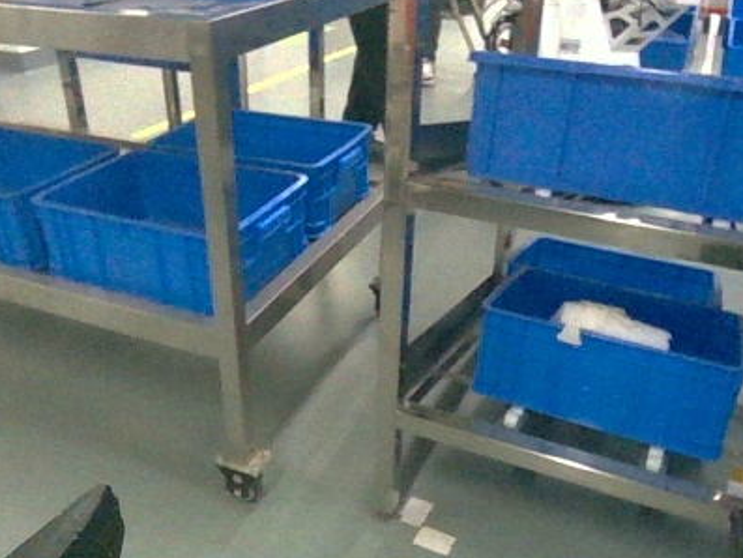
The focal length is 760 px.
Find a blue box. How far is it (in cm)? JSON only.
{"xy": [717, 146], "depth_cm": 95.7}
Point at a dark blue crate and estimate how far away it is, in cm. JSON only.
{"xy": [672, 399], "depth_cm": 120.1}
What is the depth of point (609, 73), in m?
0.966
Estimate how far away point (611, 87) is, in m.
0.985
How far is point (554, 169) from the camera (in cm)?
105.1
